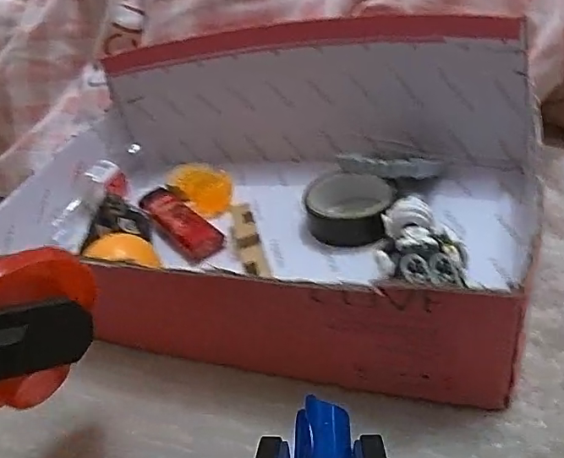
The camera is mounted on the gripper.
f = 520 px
When you look at this picture and think about how far things are from the camera, which would you say is nearer, pixel 407,211 or the open red cardboard box near 408,343? Tell me briefly. -> Going with the open red cardboard box near 408,343.
hey which is further back, pixel 369,276 or the orange plastic disc near 20,278
Tell me briefly. -> I think pixel 369,276.
Who is nearer to the camera, pixel 303,346 or pixel 464,443? Tell me briefly. -> Pretty sure it's pixel 464,443.
